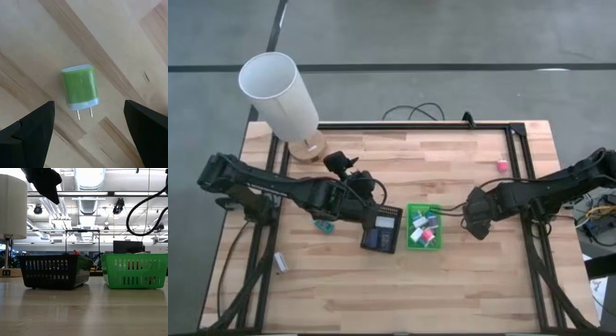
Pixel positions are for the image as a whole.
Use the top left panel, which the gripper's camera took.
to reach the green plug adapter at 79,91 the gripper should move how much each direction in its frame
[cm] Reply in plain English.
The hand-frame displacement from the fingertips to the green plug adapter at 79,91 is 1.0 cm left, 0.3 cm up and 2.4 cm forward.
